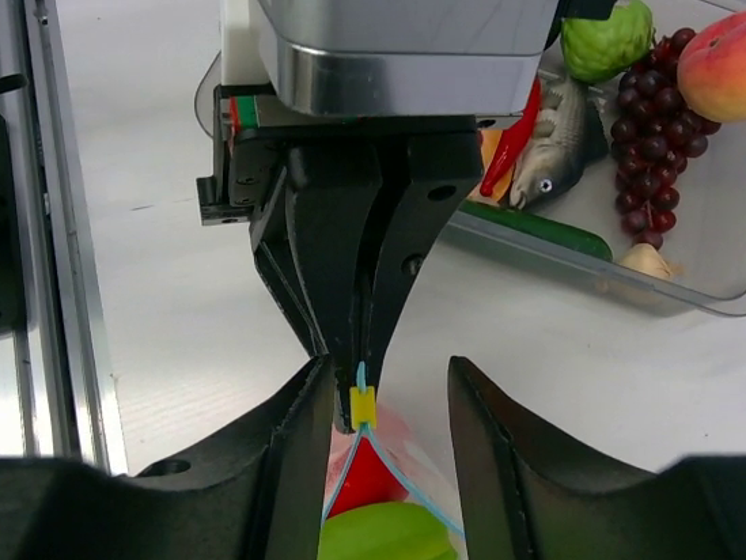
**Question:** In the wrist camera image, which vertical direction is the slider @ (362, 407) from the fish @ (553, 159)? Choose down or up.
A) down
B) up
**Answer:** A) down

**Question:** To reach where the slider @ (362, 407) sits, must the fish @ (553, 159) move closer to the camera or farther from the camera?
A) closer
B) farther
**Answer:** A) closer

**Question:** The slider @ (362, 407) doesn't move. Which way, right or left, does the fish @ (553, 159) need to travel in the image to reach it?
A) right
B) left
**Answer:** B) left

